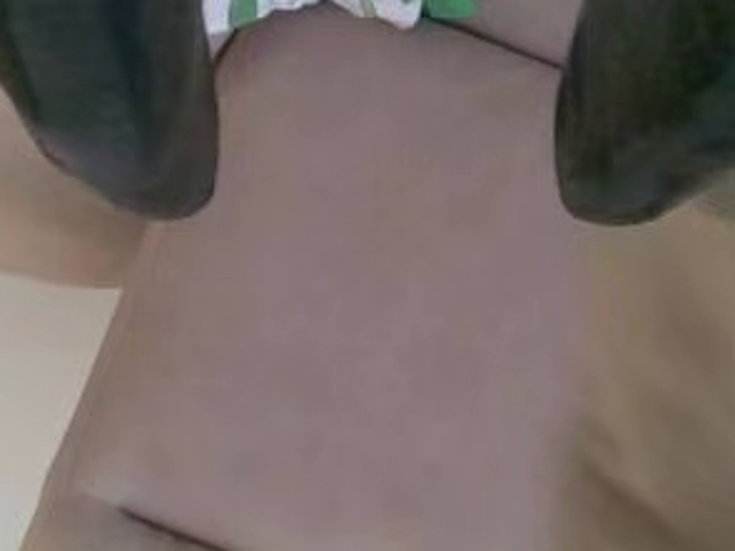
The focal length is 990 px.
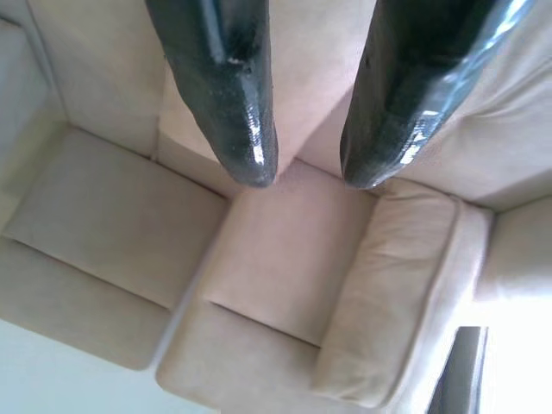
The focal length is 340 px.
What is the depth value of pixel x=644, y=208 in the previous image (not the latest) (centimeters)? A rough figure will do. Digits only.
10

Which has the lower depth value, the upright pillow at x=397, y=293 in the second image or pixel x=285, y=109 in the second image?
pixel x=285, y=109 in the second image

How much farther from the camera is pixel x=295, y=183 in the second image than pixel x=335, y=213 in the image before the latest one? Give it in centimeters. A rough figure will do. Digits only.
16

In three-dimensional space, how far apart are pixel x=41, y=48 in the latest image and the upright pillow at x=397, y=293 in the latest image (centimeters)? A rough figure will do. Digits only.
101

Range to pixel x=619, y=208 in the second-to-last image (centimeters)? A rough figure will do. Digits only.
10

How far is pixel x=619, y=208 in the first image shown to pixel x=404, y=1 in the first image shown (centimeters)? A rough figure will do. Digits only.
62

